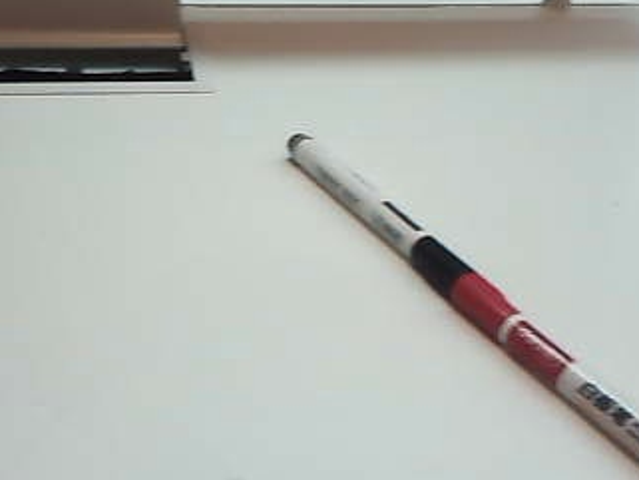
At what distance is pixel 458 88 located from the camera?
0.600m

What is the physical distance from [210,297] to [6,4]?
33.3 cm

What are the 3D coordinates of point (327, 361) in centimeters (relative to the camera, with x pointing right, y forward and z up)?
(0.3, 36.7, -4.9)

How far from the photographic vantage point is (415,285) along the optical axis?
413 mm

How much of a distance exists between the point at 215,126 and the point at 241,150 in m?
0.032

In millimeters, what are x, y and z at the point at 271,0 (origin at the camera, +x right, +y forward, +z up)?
(-39, 718, 193)

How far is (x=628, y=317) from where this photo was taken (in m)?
0.407

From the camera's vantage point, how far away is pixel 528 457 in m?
0.333

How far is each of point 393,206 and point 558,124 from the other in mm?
176

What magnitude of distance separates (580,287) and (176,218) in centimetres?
19.6

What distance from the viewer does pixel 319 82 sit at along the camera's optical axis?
593 mm

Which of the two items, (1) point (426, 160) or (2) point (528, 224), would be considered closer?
(2) point (528, 224)

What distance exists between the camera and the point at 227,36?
65.0 cm

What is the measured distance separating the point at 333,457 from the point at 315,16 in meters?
0.446

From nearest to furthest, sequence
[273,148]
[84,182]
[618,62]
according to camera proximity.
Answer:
[84,182], [273,148], [618,62]

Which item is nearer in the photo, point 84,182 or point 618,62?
point 84,182

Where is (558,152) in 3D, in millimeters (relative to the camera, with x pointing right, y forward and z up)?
(141, 536, 52)

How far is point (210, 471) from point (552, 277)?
195 mm

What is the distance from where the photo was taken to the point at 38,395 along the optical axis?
33.9 centimetres

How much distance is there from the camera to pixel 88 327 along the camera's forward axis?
1.218ft

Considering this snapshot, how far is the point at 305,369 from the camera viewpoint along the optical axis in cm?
36.1

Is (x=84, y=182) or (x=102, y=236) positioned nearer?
(x=102, y=236)

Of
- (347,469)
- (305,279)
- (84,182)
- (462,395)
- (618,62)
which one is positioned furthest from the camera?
(618,62)
